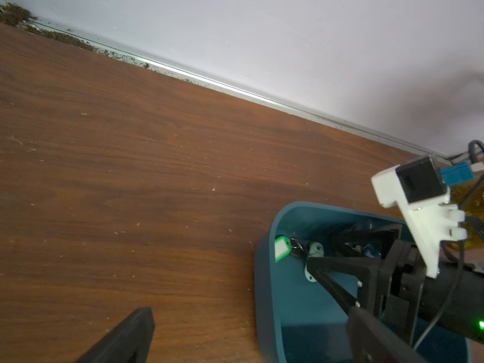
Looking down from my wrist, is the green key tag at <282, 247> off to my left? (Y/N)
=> N
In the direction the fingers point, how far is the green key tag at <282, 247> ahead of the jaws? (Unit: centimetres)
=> 12.9 centimetres forward.
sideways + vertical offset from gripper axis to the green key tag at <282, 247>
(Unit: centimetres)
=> 4.4 centimetres right, 7.4 centimetres down.
